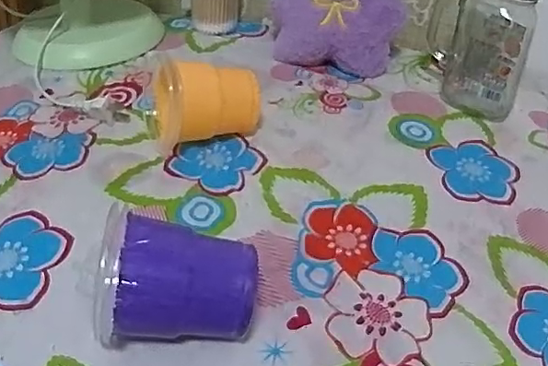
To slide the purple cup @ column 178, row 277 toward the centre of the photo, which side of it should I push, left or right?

left

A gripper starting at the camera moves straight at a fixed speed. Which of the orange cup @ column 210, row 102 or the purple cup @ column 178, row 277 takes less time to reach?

the purple cup

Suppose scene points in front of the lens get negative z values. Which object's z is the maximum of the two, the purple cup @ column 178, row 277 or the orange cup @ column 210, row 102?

the purple cup

